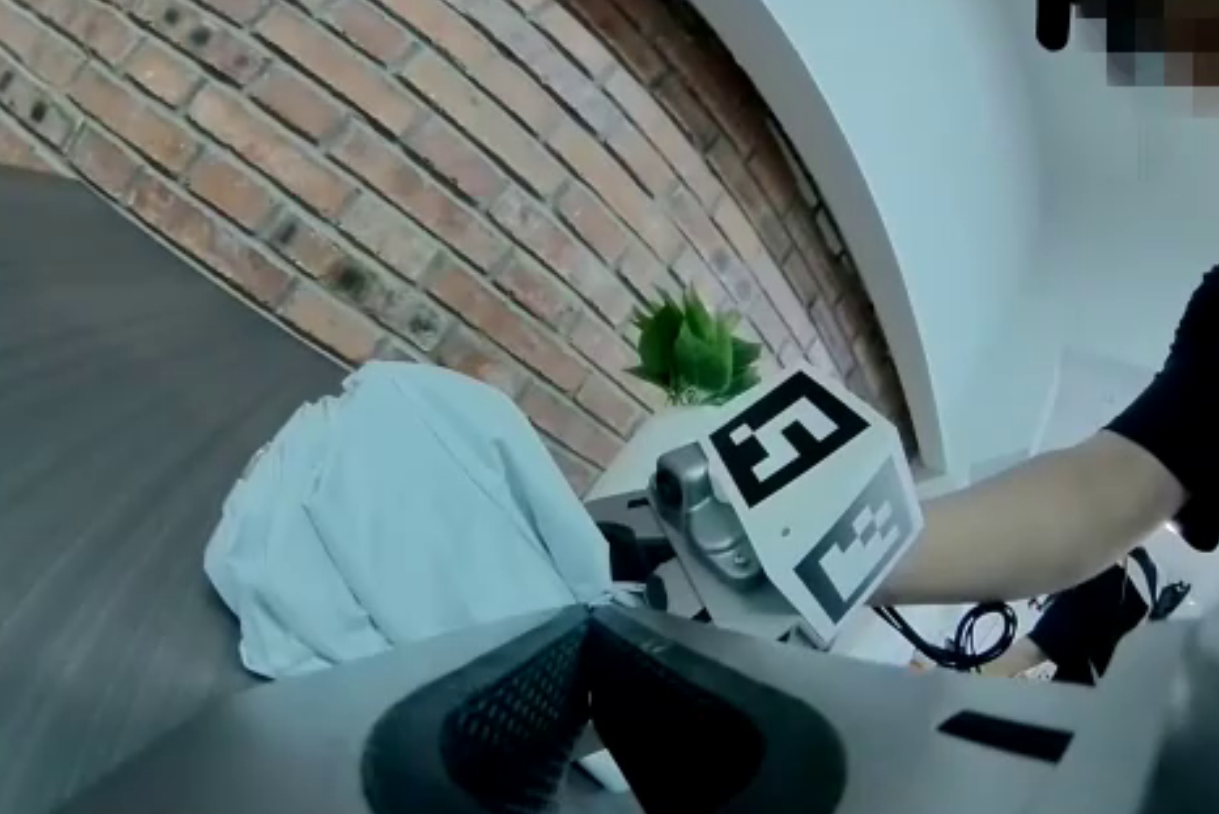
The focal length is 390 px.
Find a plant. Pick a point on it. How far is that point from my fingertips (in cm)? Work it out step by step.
Where the fingertips would meet: at (622, 600), depth ≈ 11.0 cm
Plant: at (697, 346), depth ≈ 33.9 cm
Ahead = object depth - fingertip depth = 33.9 - 11.0 = 22.9 cm
Right of the fingertips ≈ 8.2 cm
Down from the fingertips ≈ -11.8 cm
Distance = sqrt(ahead^2 + right^2 + down^2) = sqrt(22.9^2 + 8.2^2 + (-11.8)^2) = 27.0 cm
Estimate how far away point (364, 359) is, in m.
0.433
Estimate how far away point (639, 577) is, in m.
0.179
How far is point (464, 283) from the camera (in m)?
0.456
